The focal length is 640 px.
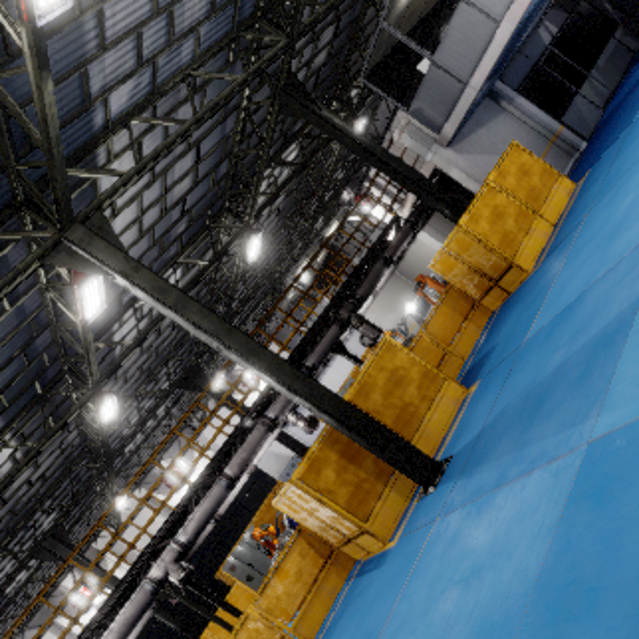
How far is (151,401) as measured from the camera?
30.5 m

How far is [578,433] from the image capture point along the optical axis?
6700 mm

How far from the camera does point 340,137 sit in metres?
17.2

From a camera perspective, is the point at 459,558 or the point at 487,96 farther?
the point at 487,96

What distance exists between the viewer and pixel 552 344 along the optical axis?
9895 mm

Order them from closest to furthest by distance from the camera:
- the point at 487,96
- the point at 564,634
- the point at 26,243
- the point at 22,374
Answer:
the point at 564,634, the point at 26,243, the point at 22,374, the point at 487,96

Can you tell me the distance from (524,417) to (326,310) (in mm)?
12109

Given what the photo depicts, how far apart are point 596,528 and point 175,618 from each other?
21.3 m

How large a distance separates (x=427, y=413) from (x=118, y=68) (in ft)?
29.6

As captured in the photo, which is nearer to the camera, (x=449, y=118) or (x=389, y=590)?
(x=389, y=590)

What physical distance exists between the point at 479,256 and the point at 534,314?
4346mm

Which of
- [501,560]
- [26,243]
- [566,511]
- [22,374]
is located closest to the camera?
[566,511]

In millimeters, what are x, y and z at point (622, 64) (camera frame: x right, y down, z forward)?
(11854, -9835, 24312)

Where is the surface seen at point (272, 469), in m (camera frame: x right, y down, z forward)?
(-2.87, 10.04, 41.96)

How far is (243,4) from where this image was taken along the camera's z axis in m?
15.5

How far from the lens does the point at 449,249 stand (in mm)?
16934

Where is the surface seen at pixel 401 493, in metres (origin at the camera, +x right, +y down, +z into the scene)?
(1.70, 3.51, 12.40)

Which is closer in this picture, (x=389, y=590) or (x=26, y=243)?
(x=389, y=590)

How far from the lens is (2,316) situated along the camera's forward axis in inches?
558

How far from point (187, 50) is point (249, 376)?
30777 millimetres

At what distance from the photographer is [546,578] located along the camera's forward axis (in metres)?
5.34

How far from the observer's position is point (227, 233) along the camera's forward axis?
23.7 m

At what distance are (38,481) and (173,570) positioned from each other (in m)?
9.46
